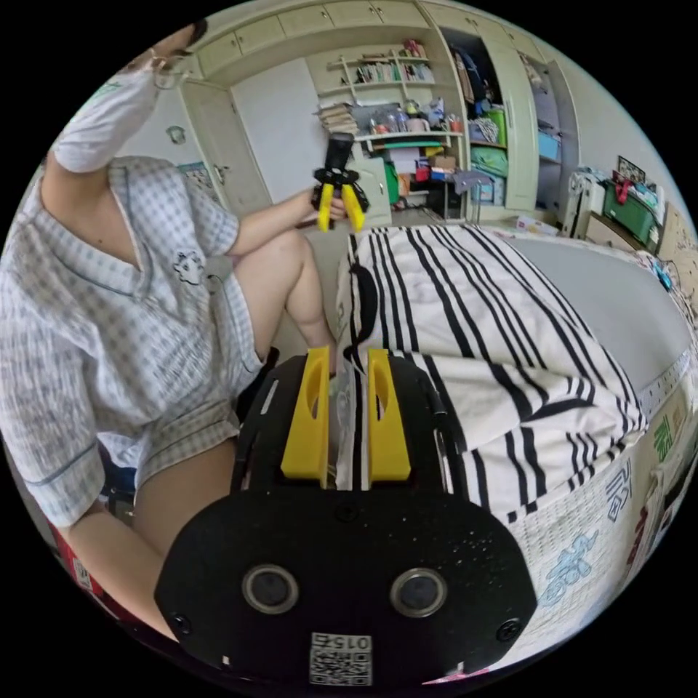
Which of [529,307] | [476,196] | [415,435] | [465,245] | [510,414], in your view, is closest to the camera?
[415,435]

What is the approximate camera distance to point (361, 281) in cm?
41.3

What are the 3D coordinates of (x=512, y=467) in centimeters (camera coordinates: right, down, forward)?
(17.2, 12.1, 15.1)

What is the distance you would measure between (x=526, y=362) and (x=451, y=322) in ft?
0.406

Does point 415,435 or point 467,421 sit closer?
point 415,435

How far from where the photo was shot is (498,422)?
0.183 metres

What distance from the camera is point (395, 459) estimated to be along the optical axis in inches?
2.42

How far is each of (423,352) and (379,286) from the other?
18.1 centimetres

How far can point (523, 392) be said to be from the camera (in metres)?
0.189

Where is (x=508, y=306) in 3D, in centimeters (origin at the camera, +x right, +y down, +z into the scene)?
(26.9, -7.6, 27.5)

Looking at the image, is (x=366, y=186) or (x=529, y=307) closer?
(x=529, y=307)

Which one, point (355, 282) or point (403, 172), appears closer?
point (355, 282)

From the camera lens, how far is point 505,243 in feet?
1.289

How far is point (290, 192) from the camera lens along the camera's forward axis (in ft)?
7.414

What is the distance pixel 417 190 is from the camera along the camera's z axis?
1.978m

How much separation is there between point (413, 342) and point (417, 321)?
43mm

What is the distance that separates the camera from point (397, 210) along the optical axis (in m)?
2.343

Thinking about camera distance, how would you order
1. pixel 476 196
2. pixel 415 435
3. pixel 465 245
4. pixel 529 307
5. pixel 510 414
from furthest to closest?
pixel 476 196
pixel 465 245
pixel 529 307
pixel 510 414
pixel 415 435

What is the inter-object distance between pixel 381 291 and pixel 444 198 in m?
2.119

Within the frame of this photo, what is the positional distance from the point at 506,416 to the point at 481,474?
72mm

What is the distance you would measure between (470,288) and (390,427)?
0.353 m

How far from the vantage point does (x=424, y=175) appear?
1.774 m

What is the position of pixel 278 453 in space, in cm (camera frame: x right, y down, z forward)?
(-2.4, 3.5, 6.4)
